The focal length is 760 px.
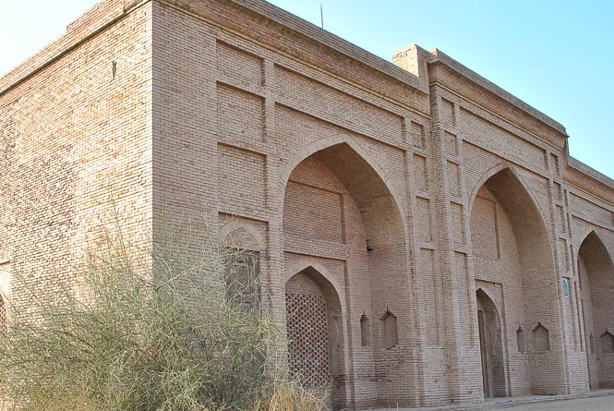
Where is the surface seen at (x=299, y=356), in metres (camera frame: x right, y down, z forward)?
(-0.12, 2.32, 11.67)

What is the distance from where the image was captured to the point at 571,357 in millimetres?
17024

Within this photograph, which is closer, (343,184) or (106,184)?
(106,184)

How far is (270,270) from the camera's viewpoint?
10114mm

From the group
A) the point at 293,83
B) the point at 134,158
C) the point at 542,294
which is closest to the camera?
the point at 134,158

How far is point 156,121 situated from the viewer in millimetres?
9046

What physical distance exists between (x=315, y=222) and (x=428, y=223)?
230 cm

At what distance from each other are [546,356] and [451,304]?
4.96 metres

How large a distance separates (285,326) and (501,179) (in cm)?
828

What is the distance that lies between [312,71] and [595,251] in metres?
13.9

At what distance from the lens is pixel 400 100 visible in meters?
13.3

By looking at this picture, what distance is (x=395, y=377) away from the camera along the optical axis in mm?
12498

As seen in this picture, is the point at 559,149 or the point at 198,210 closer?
the point at 198,210

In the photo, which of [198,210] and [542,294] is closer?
[198,210]

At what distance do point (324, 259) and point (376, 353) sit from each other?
1880 millimetres

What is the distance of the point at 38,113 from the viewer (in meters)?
11.1

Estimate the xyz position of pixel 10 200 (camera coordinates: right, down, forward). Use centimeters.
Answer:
(-451, -7, 1134)

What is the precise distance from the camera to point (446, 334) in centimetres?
1308

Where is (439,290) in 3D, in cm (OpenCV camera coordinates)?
(228, 146, 1323)

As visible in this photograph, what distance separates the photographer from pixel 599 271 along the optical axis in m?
22.5

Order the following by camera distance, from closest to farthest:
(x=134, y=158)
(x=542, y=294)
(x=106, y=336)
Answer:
(x=106, y=336)
(x=134, y=158)
(x=542, y=294)

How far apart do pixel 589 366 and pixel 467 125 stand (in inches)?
373

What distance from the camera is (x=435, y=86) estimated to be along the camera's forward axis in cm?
1421
